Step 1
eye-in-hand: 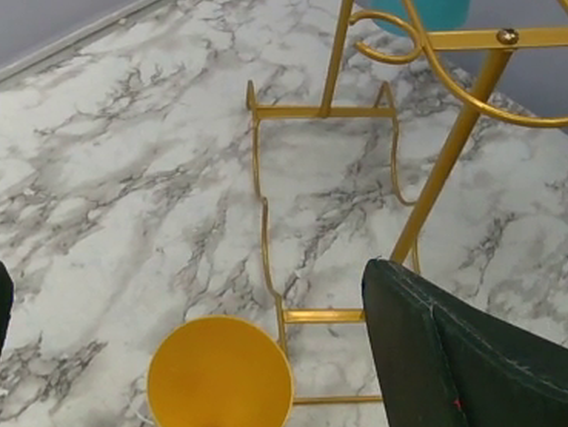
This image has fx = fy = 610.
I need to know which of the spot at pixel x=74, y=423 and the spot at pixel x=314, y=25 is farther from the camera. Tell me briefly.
The spot at pixel x=314, y=25, I'd say.
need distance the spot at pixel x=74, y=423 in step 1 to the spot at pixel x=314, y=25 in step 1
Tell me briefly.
Just about 571 mm.
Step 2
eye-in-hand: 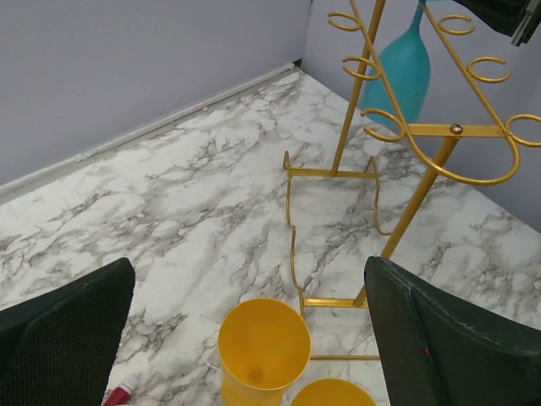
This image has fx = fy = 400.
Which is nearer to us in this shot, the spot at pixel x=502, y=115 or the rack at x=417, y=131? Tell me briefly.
The rack at x=417, y=131.
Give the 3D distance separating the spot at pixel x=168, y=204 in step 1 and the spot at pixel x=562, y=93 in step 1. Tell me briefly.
Just about 497 mm.
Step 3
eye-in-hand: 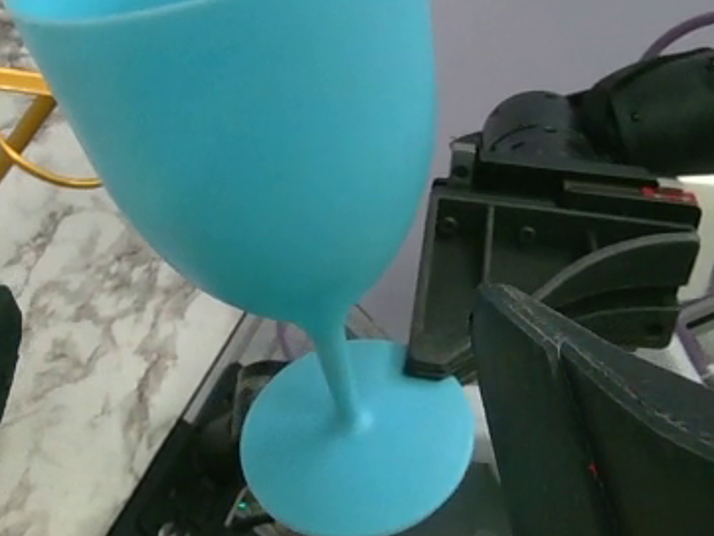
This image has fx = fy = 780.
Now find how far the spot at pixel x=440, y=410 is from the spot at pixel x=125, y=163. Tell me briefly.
Just about 139 mm.
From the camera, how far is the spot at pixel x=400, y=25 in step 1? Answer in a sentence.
It's 282 mm away.
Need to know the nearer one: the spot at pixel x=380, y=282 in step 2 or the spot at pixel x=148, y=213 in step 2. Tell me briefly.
the spot at pixel x=380, y=282 in step 2
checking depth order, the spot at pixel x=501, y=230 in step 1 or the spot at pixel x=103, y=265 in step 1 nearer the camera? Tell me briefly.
The spot at pixel x=103, y=265 in step 1, I think.
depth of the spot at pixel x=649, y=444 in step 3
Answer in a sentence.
It's roughly 84 mm from the lens.
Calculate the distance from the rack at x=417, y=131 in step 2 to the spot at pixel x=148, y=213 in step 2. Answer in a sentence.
My estimate is 451 mm.
